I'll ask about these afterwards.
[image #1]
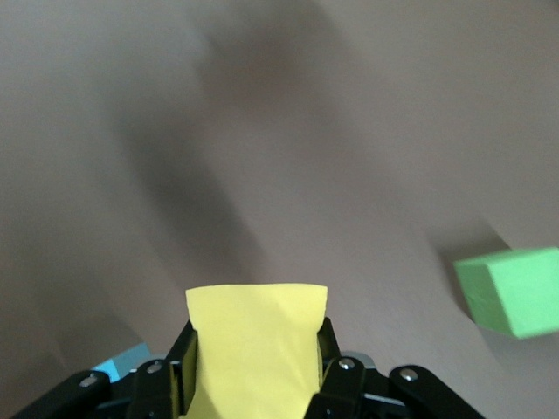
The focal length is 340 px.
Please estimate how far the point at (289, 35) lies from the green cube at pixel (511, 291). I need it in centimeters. In the real scene, the point at (289, 35) and the green cube at pixel (511, 291) are separated by 33.6 centimetres, point to point.
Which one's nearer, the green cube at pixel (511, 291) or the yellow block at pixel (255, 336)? Of the green cube at pixel (511, 291) and the yellow block at pixel (255, 336), the one in front from the camera's view is the yellow block.
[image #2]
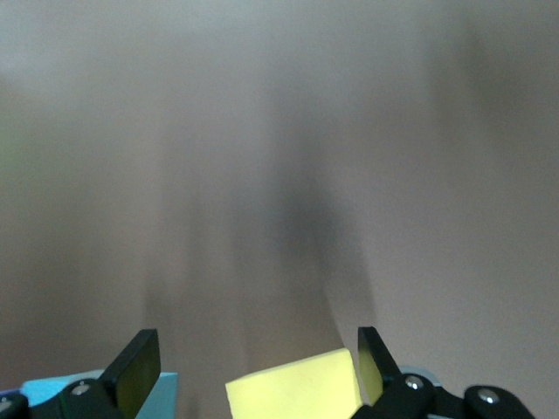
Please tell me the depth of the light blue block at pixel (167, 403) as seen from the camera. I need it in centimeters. The distance between the lens and the light blue block at pixel (167, 403) is 21.4 centimetres.
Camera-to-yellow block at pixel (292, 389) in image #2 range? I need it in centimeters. The distance from the camera to the yellow block at pixel (292, 389) in image #2 is 16.6 centimetres.
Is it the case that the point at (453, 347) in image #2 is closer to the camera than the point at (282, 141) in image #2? Yes
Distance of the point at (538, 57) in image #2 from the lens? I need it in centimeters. The camera depth at the point at (538, 57) in image #2 is 27.8 centimetres.
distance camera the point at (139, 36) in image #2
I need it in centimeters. The point at (139, 36) in image #2 is at a depth of 36.2 centimetres.
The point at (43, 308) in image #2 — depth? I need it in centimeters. The distance between the lens and the point at (43, 308) in image #2 is 26.0 centimetres.
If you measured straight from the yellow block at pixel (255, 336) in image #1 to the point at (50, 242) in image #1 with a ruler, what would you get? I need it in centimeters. The distance from the yellow block at pixel (255, 336) in image #1 to the point at (50, 242) in image #1 is 31.7 centimetres.
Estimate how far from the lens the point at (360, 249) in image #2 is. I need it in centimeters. From where the picture was taken, the point at (360, 249) in image #2 is about 24.2 centimetres away.
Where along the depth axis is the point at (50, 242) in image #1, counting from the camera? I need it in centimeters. The point at (50, 242) in image #1 has a depth from the camera of 35.1 centimetres.
